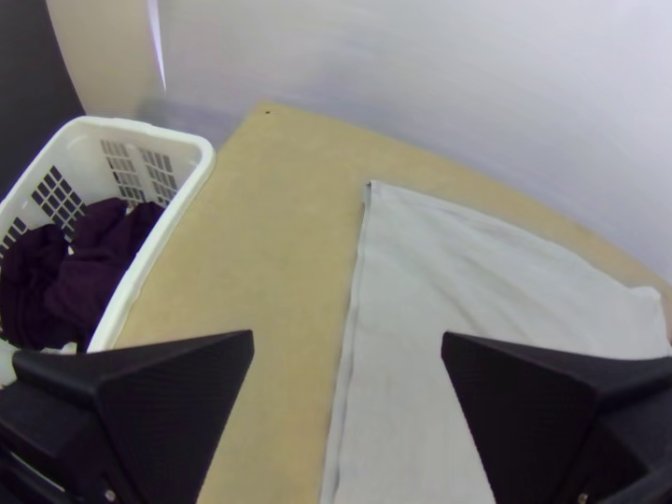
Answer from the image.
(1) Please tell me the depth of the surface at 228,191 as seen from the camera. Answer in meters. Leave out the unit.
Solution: 0.388
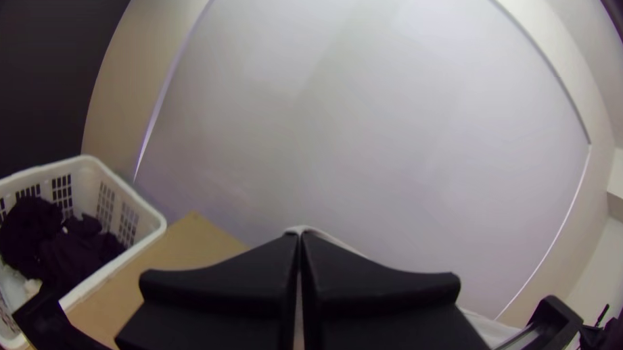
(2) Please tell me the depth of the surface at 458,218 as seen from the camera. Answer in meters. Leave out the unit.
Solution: 0.675
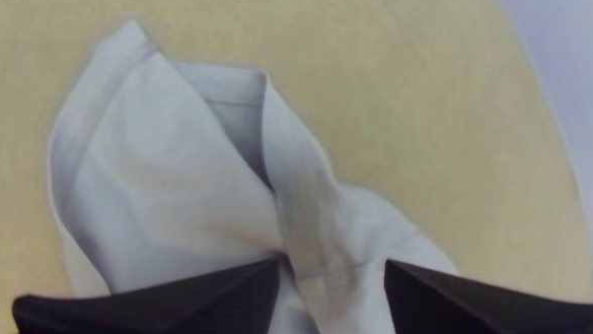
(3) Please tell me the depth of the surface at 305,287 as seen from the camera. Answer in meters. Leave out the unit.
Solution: 0.173
